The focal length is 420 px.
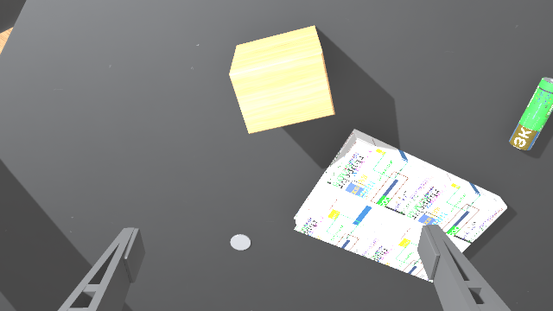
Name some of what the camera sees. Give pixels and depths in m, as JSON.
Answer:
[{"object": "battery", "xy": [534, 116], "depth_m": 0.402}, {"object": "block", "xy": [282, 80], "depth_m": 0.322}, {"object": "coin", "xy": [240, 242], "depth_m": 0.509}, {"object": "book", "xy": [392, 204], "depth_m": 0.456}]

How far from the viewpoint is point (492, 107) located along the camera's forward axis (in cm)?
41.7

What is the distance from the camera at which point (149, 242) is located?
0.51 meters

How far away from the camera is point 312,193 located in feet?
1.55

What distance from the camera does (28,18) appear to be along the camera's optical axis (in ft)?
1.22

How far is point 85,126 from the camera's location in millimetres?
427

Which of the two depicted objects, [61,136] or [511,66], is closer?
[511,66]

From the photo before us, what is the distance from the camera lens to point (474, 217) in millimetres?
466

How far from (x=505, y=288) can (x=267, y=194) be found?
1.154 ft

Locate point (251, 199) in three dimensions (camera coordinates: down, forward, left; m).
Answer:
(0.051, 0.477, 0.029)

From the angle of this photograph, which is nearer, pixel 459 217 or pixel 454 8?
pixel 454 8

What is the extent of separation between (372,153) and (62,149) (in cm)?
32.3

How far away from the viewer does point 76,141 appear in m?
0.44

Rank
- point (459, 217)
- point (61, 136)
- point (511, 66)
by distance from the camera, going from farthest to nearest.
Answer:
point (459, 217)
point (61, 136)
point (511, 66)

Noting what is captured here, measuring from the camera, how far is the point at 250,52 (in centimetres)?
35.4

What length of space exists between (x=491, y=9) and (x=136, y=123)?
0.35 meters

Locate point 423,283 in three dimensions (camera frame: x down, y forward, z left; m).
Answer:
(0.169, 0.552, -0.194)

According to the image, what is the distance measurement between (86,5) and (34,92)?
10.7 centimetres
